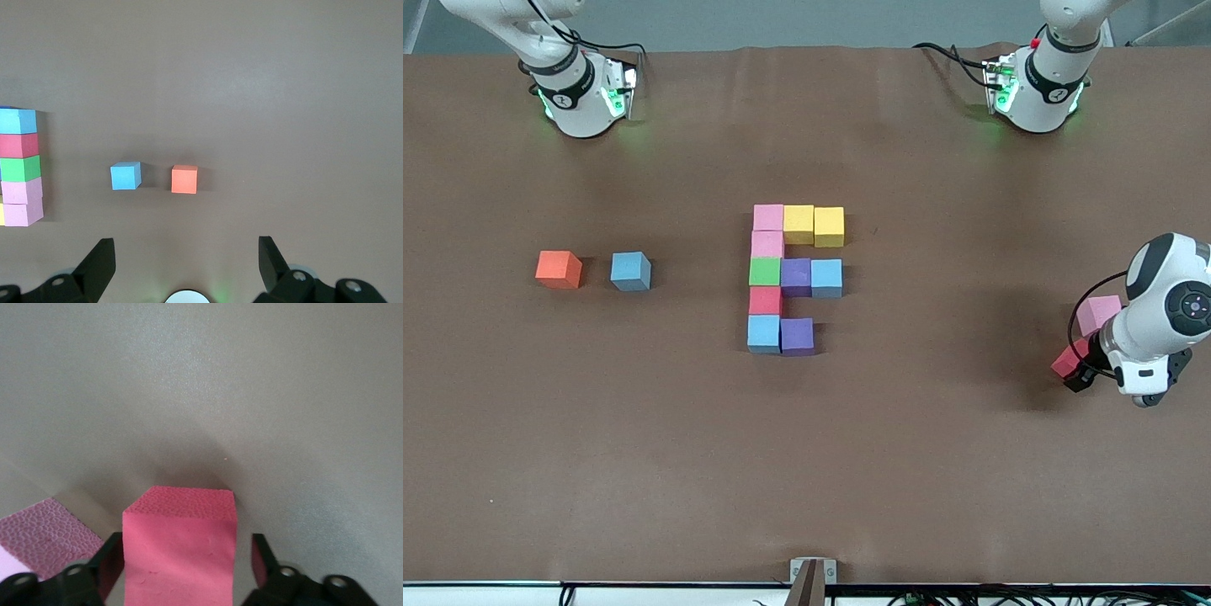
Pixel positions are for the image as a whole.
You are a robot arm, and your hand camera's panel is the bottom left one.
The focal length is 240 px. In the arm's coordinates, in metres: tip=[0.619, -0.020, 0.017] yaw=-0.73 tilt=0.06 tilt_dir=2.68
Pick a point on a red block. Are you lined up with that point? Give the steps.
Red block: at (179, 546)
Going straight down, the gripper lands at: (187, 549)
Offset right in the picture ≈ 0.000 m
Offset up in the picture ≈ 0.020 m
Picture right, in the arm's axes = (cos(yaw), sin(yaw)) = (cos(-0.73), sin(-0.73)) = (0.745, -0.667)
Picture up, in the arm's axes = (-sin(yaw), cos(yaw)) = (0.667, 0.745)
Move = offset right × picture right + offset up × picture up = 0.000 × (0.745, -0.667) + 0.020 × (0.667, 0.745) = (0.013, 0.015) m
New position = tip + move = (0.619, -0.020) + (0.013, 0.015) = (0.632, -0.005) m
Distance to move = √(0.013² + 0.015²) = 0.01985 m
Lined up (within 0.02 m)? 0.01985 < 0.02, so yes
